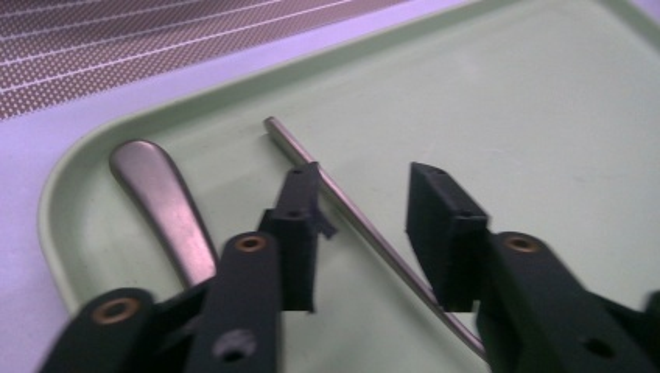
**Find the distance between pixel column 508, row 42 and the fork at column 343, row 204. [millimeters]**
Somewhere around 173 mm.

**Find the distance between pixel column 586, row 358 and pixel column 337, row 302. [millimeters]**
Somewhere around 83 mm.

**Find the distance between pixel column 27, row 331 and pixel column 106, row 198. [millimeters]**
Somewhere around 43 mm.

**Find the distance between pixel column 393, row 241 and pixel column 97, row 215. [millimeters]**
Somewhere around 106 mm.

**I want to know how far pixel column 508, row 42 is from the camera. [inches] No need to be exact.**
That's 9 in.

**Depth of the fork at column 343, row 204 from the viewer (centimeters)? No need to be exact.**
It's about 13 cm away.

